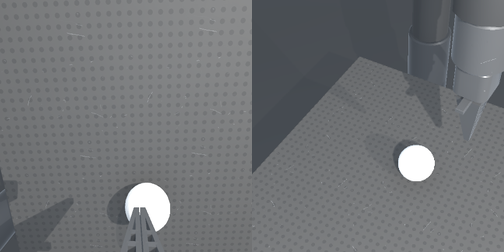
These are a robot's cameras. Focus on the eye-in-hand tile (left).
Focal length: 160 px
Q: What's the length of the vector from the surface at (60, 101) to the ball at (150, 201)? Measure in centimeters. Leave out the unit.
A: 16.2
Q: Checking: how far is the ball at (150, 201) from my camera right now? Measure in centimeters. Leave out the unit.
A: 18.6
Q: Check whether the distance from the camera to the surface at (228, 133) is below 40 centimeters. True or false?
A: True
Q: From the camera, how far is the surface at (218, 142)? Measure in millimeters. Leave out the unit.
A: 216
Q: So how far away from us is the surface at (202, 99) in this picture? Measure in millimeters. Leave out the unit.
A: 204
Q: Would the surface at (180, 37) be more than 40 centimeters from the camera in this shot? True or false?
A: False
